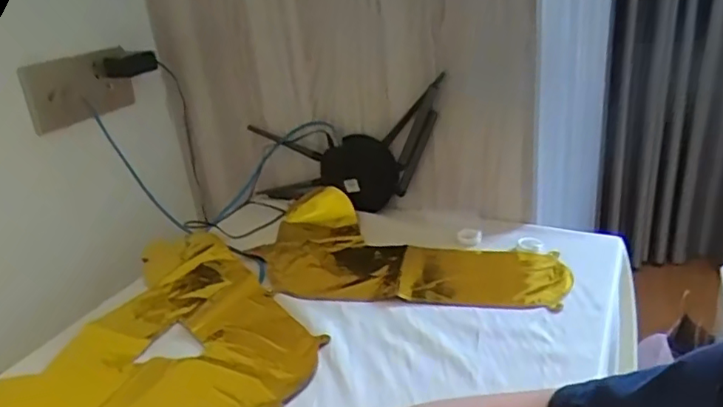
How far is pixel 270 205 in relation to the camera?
3.000 ft

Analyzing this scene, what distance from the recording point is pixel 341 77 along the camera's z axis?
792 mm

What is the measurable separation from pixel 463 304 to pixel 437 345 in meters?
0.076

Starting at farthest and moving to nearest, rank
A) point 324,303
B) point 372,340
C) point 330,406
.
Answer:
point 324,303
point 372,340
point 330,406

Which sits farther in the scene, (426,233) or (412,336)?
(426,233)

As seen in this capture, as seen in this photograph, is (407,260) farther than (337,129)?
No

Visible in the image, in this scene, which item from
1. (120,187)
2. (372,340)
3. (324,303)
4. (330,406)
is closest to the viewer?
(330,406)

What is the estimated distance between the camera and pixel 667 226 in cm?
252.2

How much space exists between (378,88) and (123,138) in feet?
1.448

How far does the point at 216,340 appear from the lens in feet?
2.014

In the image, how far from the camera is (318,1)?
78.3 centimetres

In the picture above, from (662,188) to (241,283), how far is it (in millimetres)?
2139

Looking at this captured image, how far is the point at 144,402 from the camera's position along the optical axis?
0.563 meters

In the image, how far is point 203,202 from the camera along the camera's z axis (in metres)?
1.033

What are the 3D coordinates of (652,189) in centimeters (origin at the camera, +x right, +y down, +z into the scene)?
(116.8, -5.5, 232.3)

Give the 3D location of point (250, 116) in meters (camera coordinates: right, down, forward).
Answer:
(-0.175, -0.138, 0.916)

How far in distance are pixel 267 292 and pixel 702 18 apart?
2025mm

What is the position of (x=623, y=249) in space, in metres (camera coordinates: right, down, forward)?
(0.327, 0.057, 0.722)

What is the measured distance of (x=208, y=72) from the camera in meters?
0.920

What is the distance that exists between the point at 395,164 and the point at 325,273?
0.188 metres

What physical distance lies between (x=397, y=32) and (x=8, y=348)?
0.668m

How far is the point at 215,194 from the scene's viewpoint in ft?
3.349
